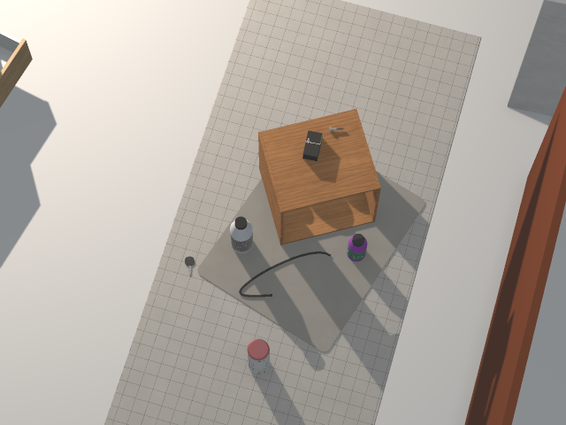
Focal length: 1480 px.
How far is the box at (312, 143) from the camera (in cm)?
370.0
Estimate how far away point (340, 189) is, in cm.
352.5
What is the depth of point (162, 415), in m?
3.57
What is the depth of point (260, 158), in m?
3.69
